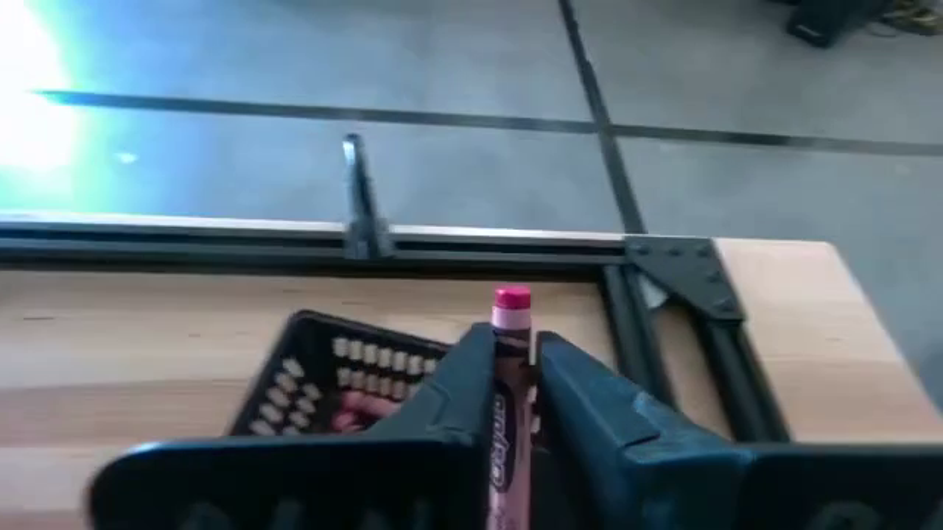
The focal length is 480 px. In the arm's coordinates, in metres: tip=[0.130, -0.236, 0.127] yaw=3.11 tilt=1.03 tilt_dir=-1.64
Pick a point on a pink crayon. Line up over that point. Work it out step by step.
Pink crayon: pixel (510, 361)
Going straight down, the gripper lands at: (525, 346)
Offset right in the image ≈ -0.005 m
Offset up in the image ≈ -0.007 m
Image right, in the arm's axes = (cos(yaw), sin(yaw)) = (cos(3.11), sin(3.11)) = (-1.000, 0.032)
Image up, in the arm's axes = (-sin(yaw), cos(yaw)) = (-0.032, -1.000)
Move = offset right · image right + offset up · image up = -0.005 · (-1.000, 0.032) + (-0.007) · (-0.032, -1.000) = (0.005, 0.007) m
New position = tip + move = (0.130, -0.236) + (0.005, 0.007) = (0.135, -0.229) m
Length of the move = √(0.005² + 0.007²) = 0.009 m
Already lined up (within 0.02 m)? 0.009 < 0.02, so yes
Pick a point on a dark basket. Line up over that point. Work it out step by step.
Dark basket: pixel (330, 380)
Going straight down, the gripper lands at: (525, 346)
Offset right in the image ≈ -0.077 m
Offset up in the image ≈ 0.047 m, after correcting for the viewing angle (in raw pixels, the point is below the landing spot)
Image right, in the arm's axes = (cos(yaw), sin(yaw)) = (cos(3.11), sin(3.11)) = (-1.000, 0.032)
Image up, in the arm's axes = (-sin(yaw), cos(yaw)) = (-0.032, -1.000)
Move = offset right · image right + offset up · image up = -0.077 · (-1.000, 0.032) + 0.047 · (-0.032, -1.000) = (0.075, -0.049) m
New position = tip + move = (0.130, -0.236) + (0.075, -0.049) = (0.205, -0.285) m
Length of the move = √(0.075² + (-0.049)²) = 0.090 m
Already lined up (within 0.02 m)? 0.090 ≥ 0.02, so no
